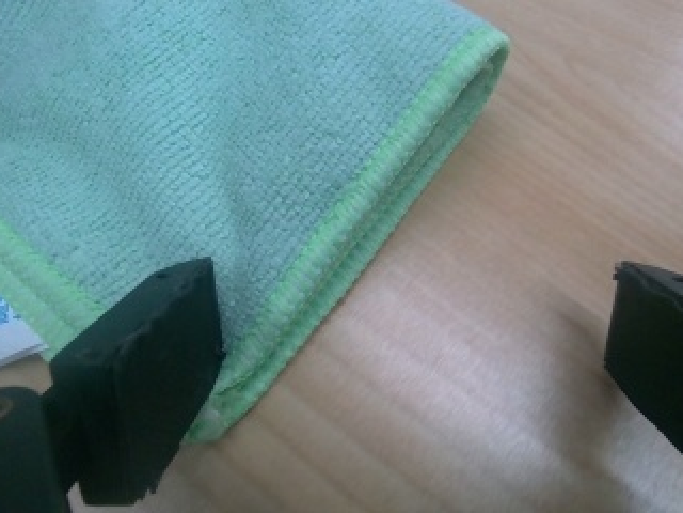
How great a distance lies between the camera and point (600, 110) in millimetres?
127

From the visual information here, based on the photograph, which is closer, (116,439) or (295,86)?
(116,439)

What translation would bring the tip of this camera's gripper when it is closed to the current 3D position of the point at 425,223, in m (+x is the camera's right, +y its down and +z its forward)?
(0.005, -0.015, 0.004)

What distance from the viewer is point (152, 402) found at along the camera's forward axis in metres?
0.066

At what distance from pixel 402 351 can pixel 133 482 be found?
0.190ft

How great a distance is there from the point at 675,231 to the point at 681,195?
0.012 metres

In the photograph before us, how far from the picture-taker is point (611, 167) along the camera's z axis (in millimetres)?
119

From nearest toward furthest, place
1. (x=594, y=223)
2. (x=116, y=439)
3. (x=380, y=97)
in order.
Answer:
(x=116, y=439)
(x=380, y=97)
(x=594, y=223)

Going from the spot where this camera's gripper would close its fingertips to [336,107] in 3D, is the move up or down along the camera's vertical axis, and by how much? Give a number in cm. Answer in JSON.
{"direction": "up", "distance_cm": 3.5}

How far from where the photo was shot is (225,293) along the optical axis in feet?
0.294

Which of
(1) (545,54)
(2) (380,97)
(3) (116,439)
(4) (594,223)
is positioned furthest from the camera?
(1) (545,54)

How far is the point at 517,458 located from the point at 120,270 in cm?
8.9

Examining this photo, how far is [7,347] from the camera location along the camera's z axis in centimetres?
10.4

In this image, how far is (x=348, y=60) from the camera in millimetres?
90

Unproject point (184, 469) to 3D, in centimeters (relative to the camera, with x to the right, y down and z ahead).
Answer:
(-3.2, 4.3, 9.6)

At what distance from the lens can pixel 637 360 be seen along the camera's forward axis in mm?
76

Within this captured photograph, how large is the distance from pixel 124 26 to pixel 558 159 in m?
0.110

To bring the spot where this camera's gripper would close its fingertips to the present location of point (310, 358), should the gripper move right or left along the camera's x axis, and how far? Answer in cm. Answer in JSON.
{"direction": "left", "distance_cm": 2.3}

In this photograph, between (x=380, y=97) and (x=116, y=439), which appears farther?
(x=380, y=97)

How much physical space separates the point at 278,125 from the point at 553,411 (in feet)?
0.269

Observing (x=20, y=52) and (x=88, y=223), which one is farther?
(x=20, y=52)

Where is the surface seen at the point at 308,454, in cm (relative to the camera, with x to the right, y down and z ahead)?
(-0.7, 4.1, 9.6)

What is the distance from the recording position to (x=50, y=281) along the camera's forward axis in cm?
9.7

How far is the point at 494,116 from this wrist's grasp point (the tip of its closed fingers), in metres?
0.056

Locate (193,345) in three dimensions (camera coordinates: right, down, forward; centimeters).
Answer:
(-2.4, 1.4, 7.7)

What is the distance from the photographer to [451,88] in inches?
3.35

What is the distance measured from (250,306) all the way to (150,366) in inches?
0.97
